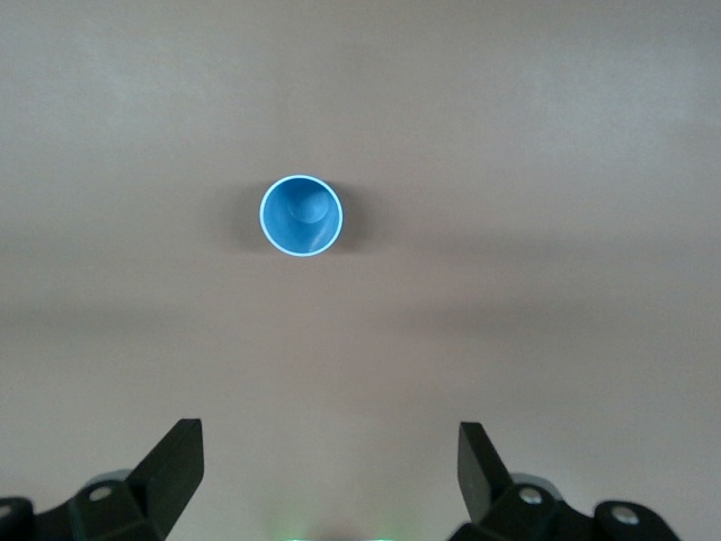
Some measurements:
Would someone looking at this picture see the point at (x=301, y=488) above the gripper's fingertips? No
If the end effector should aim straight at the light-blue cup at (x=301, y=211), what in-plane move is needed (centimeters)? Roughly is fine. Left 6 centimetres, then up 9 centimetres
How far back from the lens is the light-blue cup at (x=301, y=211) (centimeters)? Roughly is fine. 52 centimetres
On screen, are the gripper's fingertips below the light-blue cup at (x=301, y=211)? Yes
